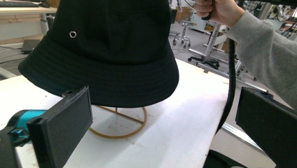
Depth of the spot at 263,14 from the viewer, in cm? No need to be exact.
Around 182 cm
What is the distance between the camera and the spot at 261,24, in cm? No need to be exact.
Around 37 cm
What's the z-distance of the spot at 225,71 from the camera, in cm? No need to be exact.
Around 242 cm
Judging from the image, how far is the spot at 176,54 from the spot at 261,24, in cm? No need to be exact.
Around 255 cm
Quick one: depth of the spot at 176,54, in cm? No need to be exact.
Around 287 cm
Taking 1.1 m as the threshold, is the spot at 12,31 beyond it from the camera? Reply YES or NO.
YES
